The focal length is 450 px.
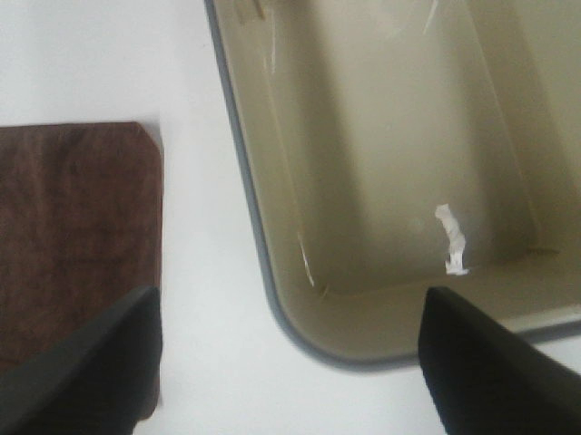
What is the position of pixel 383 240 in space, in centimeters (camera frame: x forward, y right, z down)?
(40.5, 8.3, 3.5)

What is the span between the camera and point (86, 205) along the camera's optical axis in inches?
17.44

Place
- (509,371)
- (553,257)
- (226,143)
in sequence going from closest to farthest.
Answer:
(509,371) < (553,257) < (226,143)

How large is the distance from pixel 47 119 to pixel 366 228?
33.6cm

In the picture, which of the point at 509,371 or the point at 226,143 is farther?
the point at 226,143

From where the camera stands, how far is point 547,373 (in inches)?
3.10

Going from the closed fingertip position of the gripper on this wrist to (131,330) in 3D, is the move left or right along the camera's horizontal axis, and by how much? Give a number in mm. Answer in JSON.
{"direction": "left", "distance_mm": 34}

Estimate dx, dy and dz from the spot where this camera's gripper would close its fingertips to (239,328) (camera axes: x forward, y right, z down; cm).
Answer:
(29.7, -4.7, 8.5)

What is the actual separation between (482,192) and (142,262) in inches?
12.49

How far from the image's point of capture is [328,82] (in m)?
0.427

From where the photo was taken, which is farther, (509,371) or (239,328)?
(239,328)

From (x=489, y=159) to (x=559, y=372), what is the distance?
354 mm

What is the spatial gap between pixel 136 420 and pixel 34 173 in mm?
418

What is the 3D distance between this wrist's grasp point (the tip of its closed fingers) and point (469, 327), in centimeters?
4.5

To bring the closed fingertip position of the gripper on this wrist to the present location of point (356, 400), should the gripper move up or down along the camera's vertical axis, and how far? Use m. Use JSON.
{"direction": "down", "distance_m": 0.142}

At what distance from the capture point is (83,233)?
0.440 meters

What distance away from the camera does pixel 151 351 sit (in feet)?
0.363

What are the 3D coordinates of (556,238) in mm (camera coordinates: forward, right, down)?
(371, 215, 30)

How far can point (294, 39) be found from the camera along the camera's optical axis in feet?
1.432

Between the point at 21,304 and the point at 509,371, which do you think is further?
the point at 21,304

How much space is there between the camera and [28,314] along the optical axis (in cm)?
43.8

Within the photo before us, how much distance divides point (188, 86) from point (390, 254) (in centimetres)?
25.3

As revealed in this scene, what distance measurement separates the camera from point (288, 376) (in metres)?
0.408

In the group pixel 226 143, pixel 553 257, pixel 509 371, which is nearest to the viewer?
pixel 509 371

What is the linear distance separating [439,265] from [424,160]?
94 mm

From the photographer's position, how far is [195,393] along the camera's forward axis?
0.416m

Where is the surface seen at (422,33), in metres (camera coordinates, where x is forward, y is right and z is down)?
(0.423, 0.122, -0.156)
